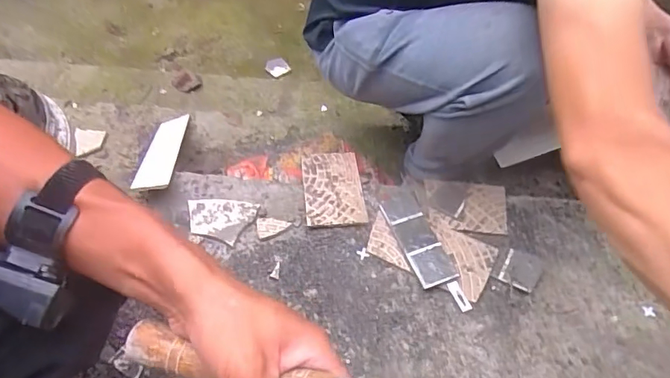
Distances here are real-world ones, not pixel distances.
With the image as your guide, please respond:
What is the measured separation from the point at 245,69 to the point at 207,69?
0.186 m

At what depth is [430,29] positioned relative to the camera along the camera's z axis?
0.622 m

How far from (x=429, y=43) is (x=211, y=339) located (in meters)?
0.487

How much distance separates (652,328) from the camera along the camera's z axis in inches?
25.40

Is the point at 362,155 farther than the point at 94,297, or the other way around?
the point at 362,155

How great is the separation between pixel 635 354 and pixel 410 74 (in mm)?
485

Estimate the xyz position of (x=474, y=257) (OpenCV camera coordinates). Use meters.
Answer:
(0.209, 0.102, 0.694)

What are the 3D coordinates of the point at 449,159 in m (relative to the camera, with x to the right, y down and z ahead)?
(0.192, -0.049, 0.778)

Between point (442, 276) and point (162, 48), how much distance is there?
1440 mm

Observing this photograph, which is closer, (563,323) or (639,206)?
(639,206)

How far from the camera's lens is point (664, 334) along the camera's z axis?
25.28 inches

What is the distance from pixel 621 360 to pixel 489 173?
48.1 centimetres

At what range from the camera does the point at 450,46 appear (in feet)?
1.962

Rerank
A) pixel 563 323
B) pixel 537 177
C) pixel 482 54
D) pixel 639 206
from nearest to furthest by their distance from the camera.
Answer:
pixel 639 206
pixel 482 54
pixel 563 323
pixel 537 177

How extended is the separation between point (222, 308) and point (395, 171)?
73.5 cm

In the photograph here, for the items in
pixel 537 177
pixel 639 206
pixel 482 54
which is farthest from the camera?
pixel 537 177

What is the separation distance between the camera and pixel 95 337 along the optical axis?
1.206 feet

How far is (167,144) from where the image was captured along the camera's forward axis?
3.581ft

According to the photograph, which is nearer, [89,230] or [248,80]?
[89,230]

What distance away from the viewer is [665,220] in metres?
0.351

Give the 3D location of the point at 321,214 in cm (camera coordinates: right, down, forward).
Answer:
(-2.1, 4.1, 73.9)

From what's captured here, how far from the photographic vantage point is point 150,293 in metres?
0.304

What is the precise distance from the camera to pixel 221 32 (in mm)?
1729
